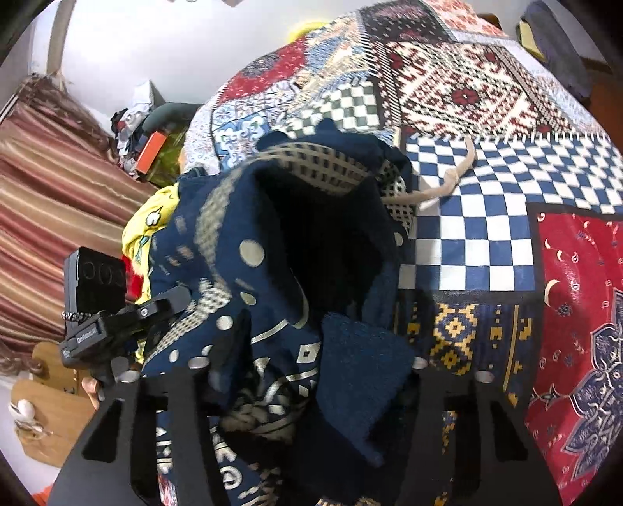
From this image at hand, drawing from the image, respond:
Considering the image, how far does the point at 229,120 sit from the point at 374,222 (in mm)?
467

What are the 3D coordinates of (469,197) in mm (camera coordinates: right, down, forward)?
(102, -37, 119)

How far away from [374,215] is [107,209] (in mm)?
2039

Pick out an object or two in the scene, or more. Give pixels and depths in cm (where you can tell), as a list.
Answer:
- striped curtain (51, 202)
- bedspread (486, 241): 10.7 cm
- yellow cloth (148, 229): 48.3 cm
- beige cord (448, 183)

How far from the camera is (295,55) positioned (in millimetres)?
384

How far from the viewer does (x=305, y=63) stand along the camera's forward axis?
0.361 metres

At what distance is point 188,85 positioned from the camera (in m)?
1.144

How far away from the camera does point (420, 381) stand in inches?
2.51

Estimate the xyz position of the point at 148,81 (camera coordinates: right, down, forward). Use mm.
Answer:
(-1078, -1215, 1053)

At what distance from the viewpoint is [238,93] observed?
441 millimetres

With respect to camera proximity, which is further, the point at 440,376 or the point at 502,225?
the point at 502,225

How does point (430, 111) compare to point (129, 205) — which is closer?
point (430, 111)

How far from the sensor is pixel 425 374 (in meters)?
0.067

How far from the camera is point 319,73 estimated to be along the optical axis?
0.298m

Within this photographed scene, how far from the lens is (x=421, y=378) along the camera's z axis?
6.5 centimetres

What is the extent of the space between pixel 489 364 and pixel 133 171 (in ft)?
6.544

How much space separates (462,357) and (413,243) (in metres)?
0.072

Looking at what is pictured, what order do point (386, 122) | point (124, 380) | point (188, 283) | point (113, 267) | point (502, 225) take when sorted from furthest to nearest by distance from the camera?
point (386, 122)
point (113, 267)
point (188, 283)
point (502, 225)
point (124, 380)
